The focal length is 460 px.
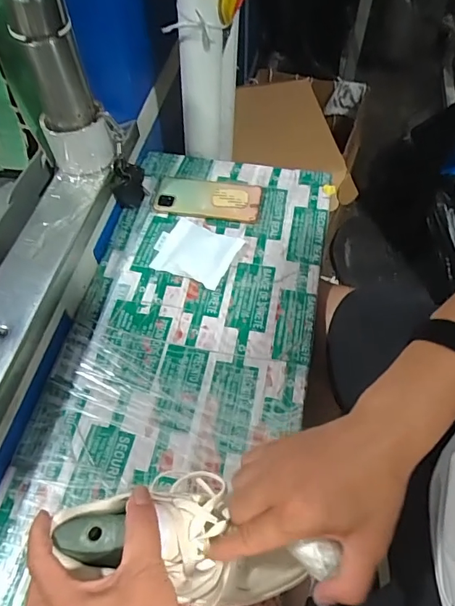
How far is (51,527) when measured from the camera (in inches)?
15.37

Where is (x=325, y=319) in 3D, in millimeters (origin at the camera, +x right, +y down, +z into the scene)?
(139, 24, 650)

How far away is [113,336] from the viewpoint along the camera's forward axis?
1.967 feet

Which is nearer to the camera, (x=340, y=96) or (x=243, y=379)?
(x=243, y=379)

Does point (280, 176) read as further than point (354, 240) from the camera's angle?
No

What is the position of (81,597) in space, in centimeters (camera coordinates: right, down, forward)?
(-10.5, 21.2, 33.1)

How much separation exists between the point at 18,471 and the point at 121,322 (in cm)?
21.2

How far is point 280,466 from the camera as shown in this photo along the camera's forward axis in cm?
35.6

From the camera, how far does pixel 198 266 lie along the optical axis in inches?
25.24

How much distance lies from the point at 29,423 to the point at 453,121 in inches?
58.54

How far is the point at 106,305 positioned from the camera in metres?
0.626

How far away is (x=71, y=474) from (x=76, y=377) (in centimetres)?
11.7

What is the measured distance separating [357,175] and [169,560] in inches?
63.53

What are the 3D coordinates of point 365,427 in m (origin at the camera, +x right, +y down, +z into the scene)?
(0.104, 0.094, 0.349)

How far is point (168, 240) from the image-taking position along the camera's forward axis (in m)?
0.679

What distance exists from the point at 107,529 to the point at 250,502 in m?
0.127

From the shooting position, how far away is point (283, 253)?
0.669 m

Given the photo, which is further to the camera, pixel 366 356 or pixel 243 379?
pixel 366 356

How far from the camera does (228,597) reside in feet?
1.367

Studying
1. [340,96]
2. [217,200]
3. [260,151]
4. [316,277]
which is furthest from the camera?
[260,151]

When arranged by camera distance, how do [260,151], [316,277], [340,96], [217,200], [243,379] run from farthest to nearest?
1. [260,151]
2. [340,96]
3. [217,200]
4. [316,277]
5. [243,379]

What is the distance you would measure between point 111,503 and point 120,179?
0.465 metres

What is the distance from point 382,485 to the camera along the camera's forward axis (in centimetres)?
33.4
